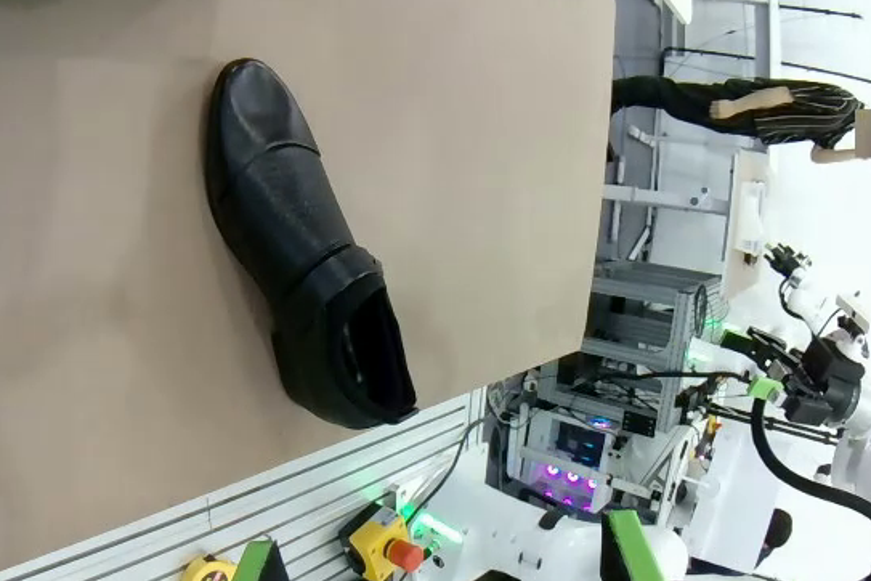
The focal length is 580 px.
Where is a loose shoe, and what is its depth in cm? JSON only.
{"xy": [303, 247], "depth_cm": 35.3}
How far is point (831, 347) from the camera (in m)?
0.56
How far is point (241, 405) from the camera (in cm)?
42.0
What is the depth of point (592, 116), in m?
0.77
